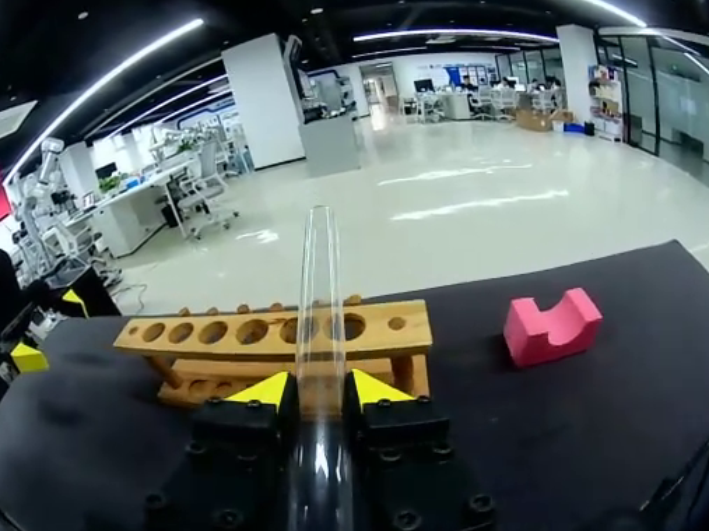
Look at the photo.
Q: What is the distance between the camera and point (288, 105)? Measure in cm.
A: 420.1 cm
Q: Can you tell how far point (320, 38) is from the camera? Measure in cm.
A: 420.3 cm
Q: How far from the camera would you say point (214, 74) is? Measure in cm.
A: 449.5 cm
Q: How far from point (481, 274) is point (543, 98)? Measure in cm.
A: 526.7 cm
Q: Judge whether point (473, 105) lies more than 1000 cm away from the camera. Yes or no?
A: No
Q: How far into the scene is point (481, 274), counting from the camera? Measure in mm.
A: 1584 mm
